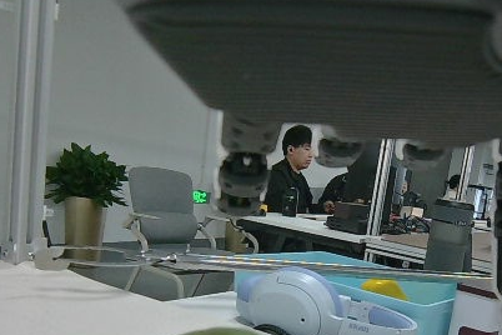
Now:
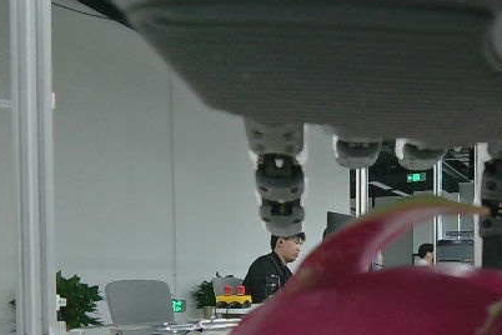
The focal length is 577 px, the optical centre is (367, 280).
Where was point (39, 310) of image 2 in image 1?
[26, 213]
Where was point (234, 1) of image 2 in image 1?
on the gripper
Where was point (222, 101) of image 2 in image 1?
on the gripper
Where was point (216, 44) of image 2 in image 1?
on the gripper
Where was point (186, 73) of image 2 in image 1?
on the gripper
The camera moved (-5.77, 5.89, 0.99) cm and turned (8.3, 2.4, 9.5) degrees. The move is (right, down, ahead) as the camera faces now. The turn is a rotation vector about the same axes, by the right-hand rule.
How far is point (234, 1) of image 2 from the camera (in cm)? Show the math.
Match in image 1: it moves with the camera, so can't triangulate
Depth by eye: about 7.4 cm
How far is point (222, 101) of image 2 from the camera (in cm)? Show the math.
Match in image 1: it moves with the camera, so can't triangulate
Depth by eye: about 9.6 cm
